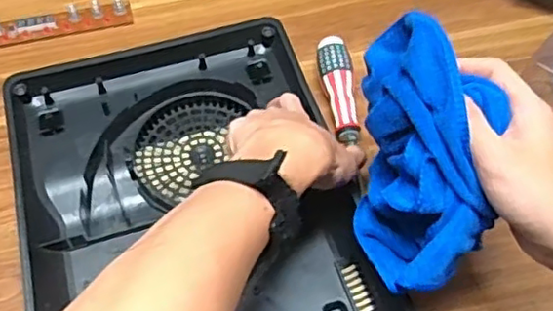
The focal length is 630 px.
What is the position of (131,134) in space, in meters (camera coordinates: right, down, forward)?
(-0.134, -0.020, 0.574)

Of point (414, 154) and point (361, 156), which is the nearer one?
point (414, 154)

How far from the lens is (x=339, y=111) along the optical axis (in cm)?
61.5

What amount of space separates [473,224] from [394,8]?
36.8 centimetres

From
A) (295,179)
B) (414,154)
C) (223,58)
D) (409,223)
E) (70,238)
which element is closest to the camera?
(295,179)

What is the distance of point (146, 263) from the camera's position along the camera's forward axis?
289 millimetres

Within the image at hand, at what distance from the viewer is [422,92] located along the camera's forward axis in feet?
1.348

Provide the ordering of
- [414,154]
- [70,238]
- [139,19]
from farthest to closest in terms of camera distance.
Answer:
[139,19] → [70,238] → [414,154]

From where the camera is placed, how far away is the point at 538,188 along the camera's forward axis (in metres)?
0.387

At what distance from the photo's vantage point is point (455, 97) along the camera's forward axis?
400 millimetres

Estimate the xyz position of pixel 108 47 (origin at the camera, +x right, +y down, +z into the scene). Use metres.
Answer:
(-0.181, -0.117, 0.669)

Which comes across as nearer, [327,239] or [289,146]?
[289,146]

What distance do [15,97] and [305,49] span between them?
30.1 centimetres

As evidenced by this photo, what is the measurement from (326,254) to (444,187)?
0.144 metres

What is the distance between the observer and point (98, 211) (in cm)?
54.8

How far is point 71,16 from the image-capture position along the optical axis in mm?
694

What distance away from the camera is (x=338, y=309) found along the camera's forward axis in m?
0.516

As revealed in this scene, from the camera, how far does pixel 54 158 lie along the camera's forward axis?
0.565 m

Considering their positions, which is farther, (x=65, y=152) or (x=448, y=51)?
(x=65, y=152)

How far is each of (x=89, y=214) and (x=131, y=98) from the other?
119 millimetres

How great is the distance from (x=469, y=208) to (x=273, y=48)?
286mm

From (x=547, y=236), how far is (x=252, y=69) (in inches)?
13.07

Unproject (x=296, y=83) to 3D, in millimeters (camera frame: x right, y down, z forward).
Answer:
(20, -72, 620)
